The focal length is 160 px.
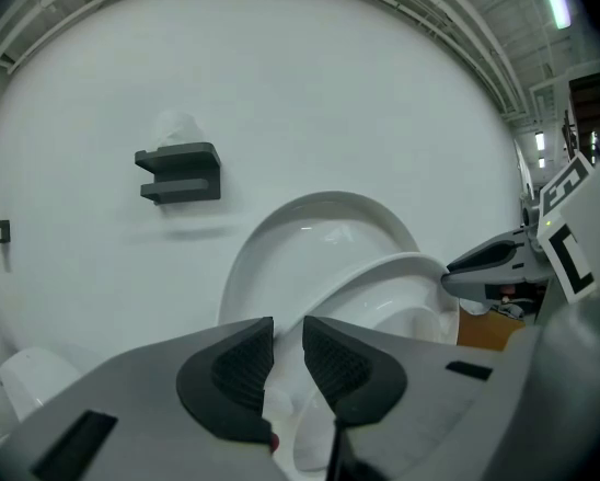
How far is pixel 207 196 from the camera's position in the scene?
0.344 meters

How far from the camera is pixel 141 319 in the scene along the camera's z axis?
1.037ft

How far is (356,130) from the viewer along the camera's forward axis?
1.455 feet

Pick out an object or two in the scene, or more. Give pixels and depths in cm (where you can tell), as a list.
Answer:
- seat (404, 279)
- dark holder (181, 172): 31.7 cm

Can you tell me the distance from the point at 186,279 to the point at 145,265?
12.2cm

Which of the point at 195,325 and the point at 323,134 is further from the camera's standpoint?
the point at 323,134

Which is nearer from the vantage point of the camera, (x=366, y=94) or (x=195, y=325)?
(x=195, y=325)

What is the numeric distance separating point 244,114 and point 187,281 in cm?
45.6

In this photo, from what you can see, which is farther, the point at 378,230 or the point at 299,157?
the point at 299,157

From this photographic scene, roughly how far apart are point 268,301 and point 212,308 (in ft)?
0.854

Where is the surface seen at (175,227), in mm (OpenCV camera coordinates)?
(-298, -31, 334)

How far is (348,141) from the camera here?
1.438 feet

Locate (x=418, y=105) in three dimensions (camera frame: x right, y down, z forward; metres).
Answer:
(0.544, -0.594, 0.528)

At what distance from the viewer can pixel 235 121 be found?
0.349 meters

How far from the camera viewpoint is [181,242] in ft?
1.117

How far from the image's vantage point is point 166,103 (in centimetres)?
28.7

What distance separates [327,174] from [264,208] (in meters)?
0.195

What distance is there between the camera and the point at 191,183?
0.270 metres
